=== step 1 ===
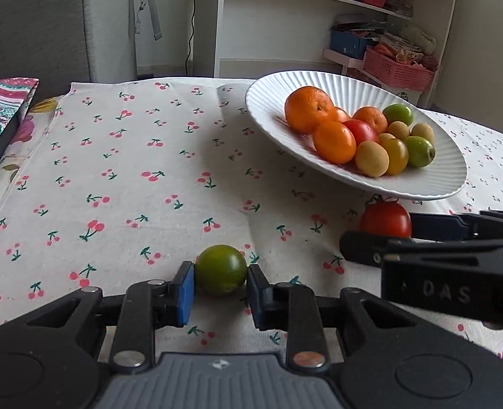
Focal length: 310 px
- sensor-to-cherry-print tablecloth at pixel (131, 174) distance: 21.8 cm
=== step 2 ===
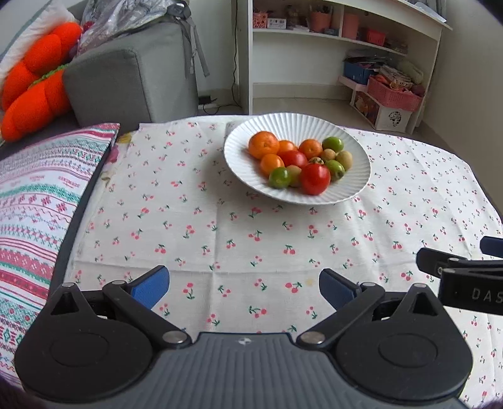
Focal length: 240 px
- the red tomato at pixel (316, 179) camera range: 26.0 cm
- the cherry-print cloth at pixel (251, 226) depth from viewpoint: 28.2 cm
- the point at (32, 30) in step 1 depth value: 23.7 cm
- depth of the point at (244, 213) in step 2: 29.5 cm
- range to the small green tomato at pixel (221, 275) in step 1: 14.1 cm
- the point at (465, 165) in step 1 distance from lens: 21.8 cm
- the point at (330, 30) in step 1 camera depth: 122.6 cm
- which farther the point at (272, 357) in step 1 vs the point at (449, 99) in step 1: the point at (449, 99) in step 1
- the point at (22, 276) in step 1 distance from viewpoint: 13.9 cm
